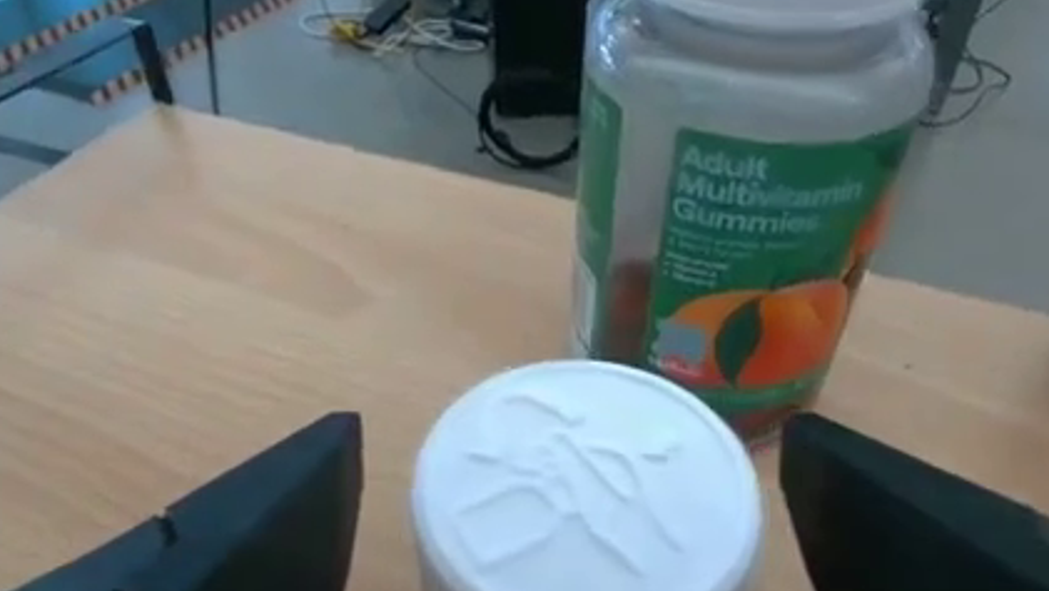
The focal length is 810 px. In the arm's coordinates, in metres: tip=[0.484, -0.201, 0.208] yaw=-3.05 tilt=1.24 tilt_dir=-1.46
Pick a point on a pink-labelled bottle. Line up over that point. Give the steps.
Pink-labelled bottle: at (584, 522)
Where the gripper would land: (582, 441)
Offset right in the picture ≈ -0.002 m
Offset up in the picture ≈ -0.021 m
Picture right, in the arm's axes = (cos(yaw), sin(yaw)) = (cos(-3.05), sin(-3.05)) = (-0.996, -0.091)
Picture up, in the arm's axes = (-sin(yaw), cos(yaw)) = (0.091, -0.996)
Move = offset right · picture right + offset up · picture up = -0.002 · (-0.996, -0.091) + (-0.021) · (0.091, -0.996) = (0.000, 0.021) m
Goal = tip + move = (0.484, -0.201) + (0.000, 0.021) = (0.484, -0.180) m
Distance to move = √(0.000² + 0.021²) = 0.021 m
Lined up already (within 0.02 m)? 0.021 ≥ 0.02, so no
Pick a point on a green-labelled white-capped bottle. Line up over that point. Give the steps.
Green-labelled white-capped bottle: at (773, 148)
Where the gripper would land: (582, 441)
Offset right in the picture ≈ 0.034 m
Offset up in the picture ≈ 0.046 m
Picture right, in the arm's axes = (cos(yaw), sin(yaw)) = (cos(-3.05), sin(-3.05)) = (-0.996, -0.091)
Picture up, in the arm's axes = (-sin(yaw), cos(yaw)) = (0.091, -0.996)
Move = offset right · picture right + offset up · picture up = 0.034 · (-0.996, -0.091) + 0.046 · (0.091, -0.996) = (-0.030, -0.049) m
Goal = tip + move = (0.484, -0.201) + (-0.030, -0.049) = (0.454, -0.250) m
Distance to move = √((-0.030)² + (-0.049)²) = 0.057 m
Lined up already (within 0.02 m)? 0.057 ≥ 0.02, so no
